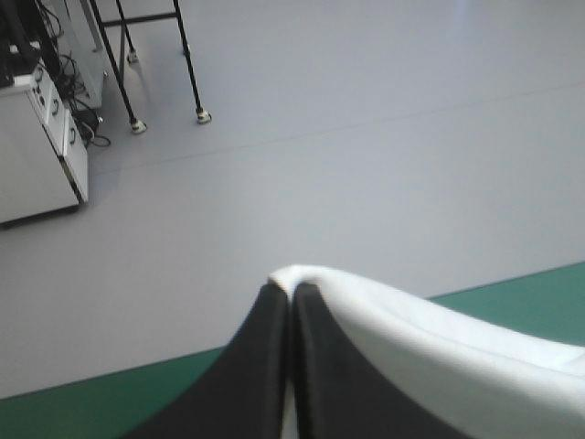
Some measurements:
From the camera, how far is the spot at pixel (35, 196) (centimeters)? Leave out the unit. 159.2
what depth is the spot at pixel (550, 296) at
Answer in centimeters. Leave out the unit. 60.3
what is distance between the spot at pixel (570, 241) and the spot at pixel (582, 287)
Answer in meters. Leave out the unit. 0.756
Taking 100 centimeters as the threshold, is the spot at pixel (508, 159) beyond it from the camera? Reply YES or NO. YES
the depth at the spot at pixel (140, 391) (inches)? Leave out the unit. 21.4
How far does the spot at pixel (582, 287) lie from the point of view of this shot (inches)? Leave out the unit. 24.0
